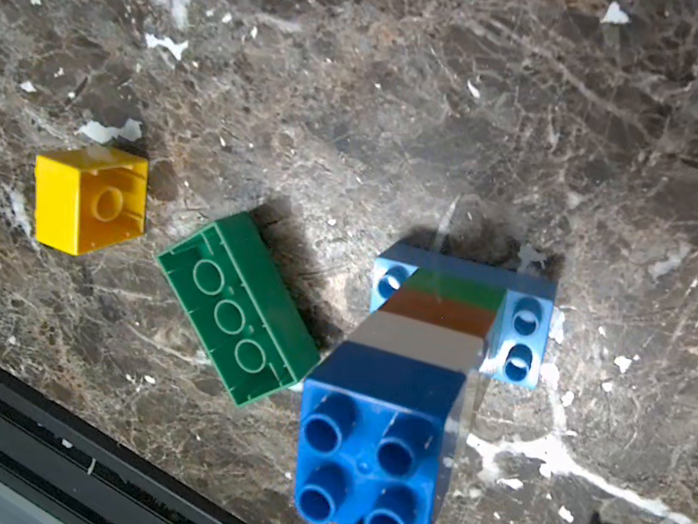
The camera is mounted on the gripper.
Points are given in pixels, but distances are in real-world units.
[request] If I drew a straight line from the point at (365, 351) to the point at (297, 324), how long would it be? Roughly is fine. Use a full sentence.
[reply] The estimated distance from the point at (297, 324) to the point at (365, 351) is 4 inches.
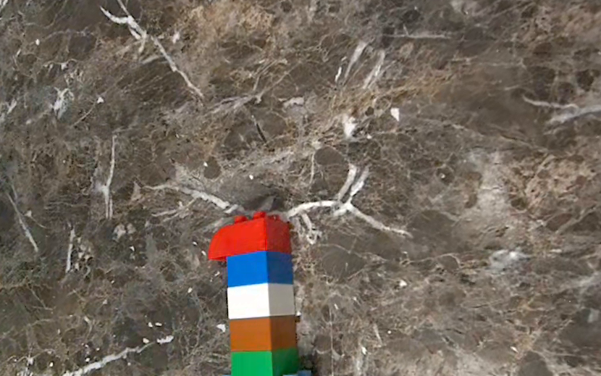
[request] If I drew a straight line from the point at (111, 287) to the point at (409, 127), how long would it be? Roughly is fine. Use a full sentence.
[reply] The estimated distance from the point at (409, 127) to the point at (111, 287) is 11 inches.
